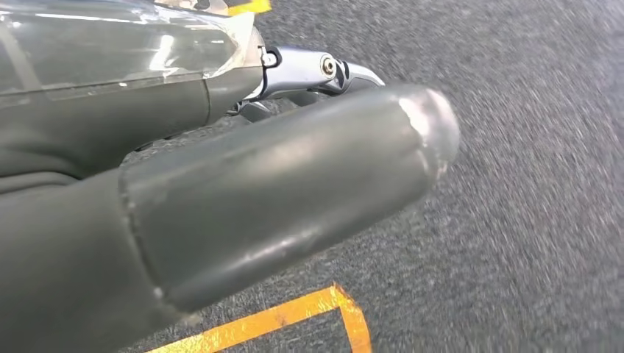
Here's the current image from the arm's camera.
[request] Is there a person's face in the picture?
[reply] No, there isn't.
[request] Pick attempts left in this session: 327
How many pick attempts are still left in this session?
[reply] There are 327 pick attempts left.
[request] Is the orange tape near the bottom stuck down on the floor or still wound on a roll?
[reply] It's laid out in strips on the floor.
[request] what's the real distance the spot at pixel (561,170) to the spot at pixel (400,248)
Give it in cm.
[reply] 46.9 centimetres
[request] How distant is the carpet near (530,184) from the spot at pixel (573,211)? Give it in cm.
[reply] 11.9 centimetres
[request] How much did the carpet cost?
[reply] Can't tell from a photo.
